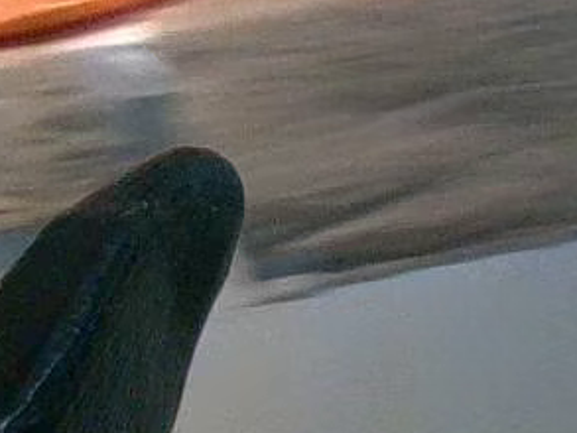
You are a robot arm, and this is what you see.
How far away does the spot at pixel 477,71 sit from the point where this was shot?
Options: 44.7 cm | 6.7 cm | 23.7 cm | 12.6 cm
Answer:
44.7 cm
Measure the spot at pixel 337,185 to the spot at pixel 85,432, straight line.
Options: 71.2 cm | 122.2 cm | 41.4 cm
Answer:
41.4 cm
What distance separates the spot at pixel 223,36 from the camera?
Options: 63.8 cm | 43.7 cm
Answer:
43.7 cm
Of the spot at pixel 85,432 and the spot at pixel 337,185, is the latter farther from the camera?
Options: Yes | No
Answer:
Yes
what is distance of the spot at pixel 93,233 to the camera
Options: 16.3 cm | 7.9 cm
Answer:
7.9 cm
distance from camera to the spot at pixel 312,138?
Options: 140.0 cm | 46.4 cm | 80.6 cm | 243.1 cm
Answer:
46.4 cm
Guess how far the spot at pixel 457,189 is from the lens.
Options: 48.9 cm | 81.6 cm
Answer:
48.9 cm
